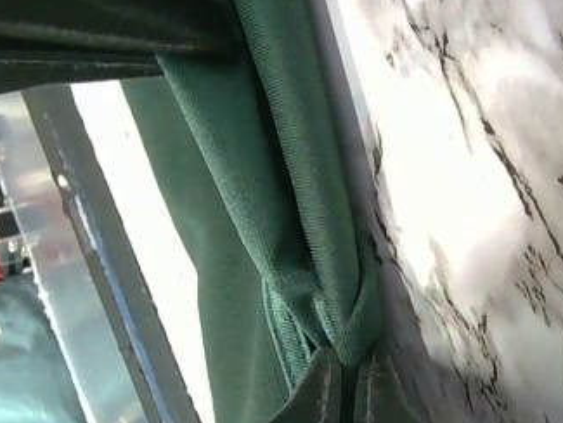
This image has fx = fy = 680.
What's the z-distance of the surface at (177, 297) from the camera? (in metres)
I'd estimate 0.309 metres.

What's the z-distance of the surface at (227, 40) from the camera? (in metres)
I'd estimate 0.146 metres.

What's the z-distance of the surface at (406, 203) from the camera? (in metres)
I'd estimate 0.129 metres.

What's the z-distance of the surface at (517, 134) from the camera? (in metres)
I'd estimate 0.098 metres.

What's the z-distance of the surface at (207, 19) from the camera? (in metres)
I'd estimate 0.142 metres.

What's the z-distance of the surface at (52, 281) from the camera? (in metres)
I'd estimate 0.715 metres.

